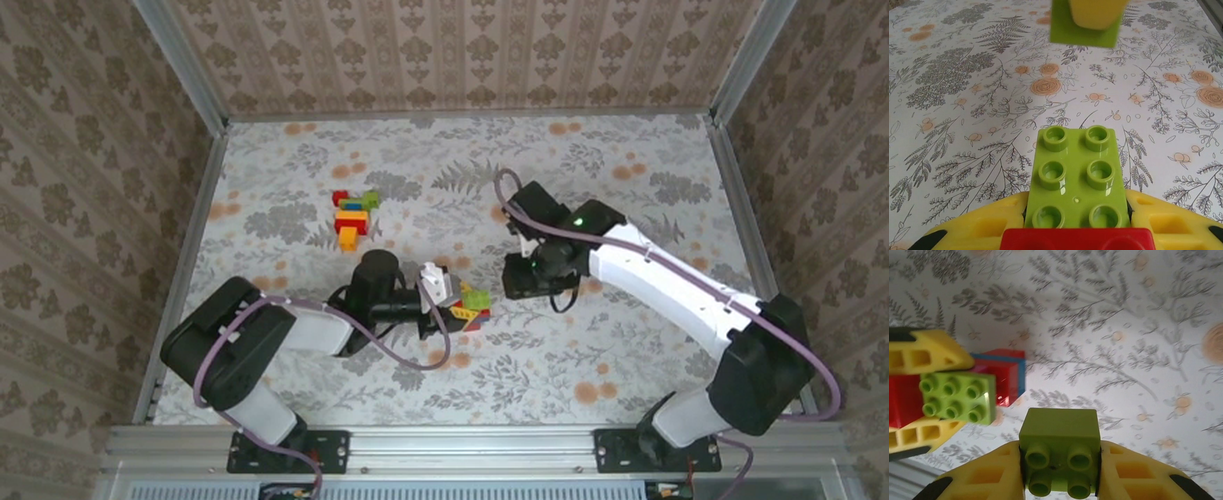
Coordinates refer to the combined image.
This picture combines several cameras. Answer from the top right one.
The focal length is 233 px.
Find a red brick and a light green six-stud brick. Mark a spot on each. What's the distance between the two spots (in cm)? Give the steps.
Red brick: pixel (1079, 244), depth ≈ 5.2 cm
Light green six-stud brick: pixel (1078, 175), depth ≈ 8.0 cm
Gap in the image plane ≈ 0.9 cm
Depth gap = 8.0 − 5.2 = 2.8 cm
Total distance = √(gap in the image plane² + depth gap²) = √(0.9² + 2.8²) = 2.9 cm
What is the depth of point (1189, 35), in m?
0.383
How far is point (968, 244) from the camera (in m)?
0.057
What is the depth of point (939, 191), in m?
0.197
